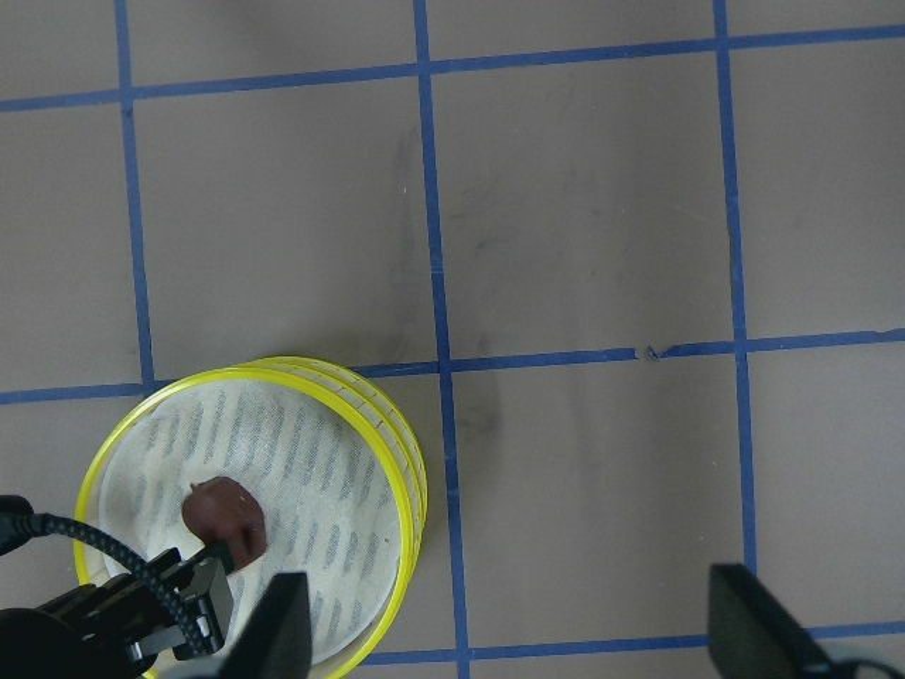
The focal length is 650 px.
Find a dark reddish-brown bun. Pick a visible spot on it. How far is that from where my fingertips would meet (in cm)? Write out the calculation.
Where the fingertips would meet: at (505, 581), depth ≈ 16.0 cm
Dark reddish-brown bun: at (228, 517), depth ≈ 41.8 cm
Ahead = object depth − fingertip depth = 41.8 − 16.0 = 25.8 cm
Right of the fingertips ≈ -16.0 cm
Down from the fingertips ≈ 5.6 cm
Total distance = √(ahead² + right² + down²) = √(25.8² + (-16.0)² + 5.6²) = 30.9 cm
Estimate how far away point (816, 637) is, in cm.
53.0
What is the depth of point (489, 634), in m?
0.539
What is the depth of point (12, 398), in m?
0.542
